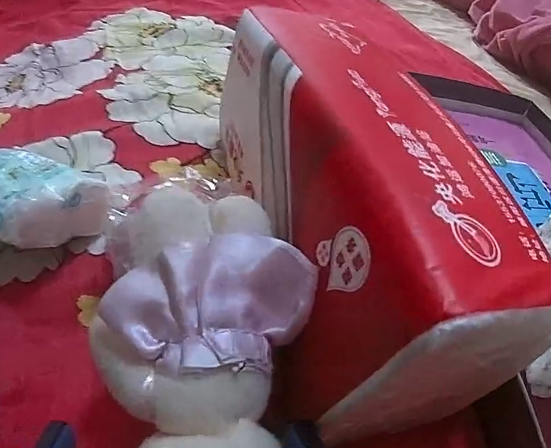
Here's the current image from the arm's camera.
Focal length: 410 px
[INFO] farther item, pixel (254, 212) vs pixel (473, 260): pixel (254, 212)
[INFO] further back: pixel (344, 370) or pixel (187, 57): pixel (187, 57)
[INFO] proximity winner pixel (308, 201) vs pixel (363, 325): pixel (363, 325)
[INFO] depth of pixel (416, 180): 10 cm
[INFO] dist pixel (254, 212) to pixel (187, 57): 26 cm
[INFO] Distance (pixel (363, 325), pixel (473, 260)): 3 cm
[INFO] measured distance pixel (308, 201) to pixel (416, 180): 3 cm
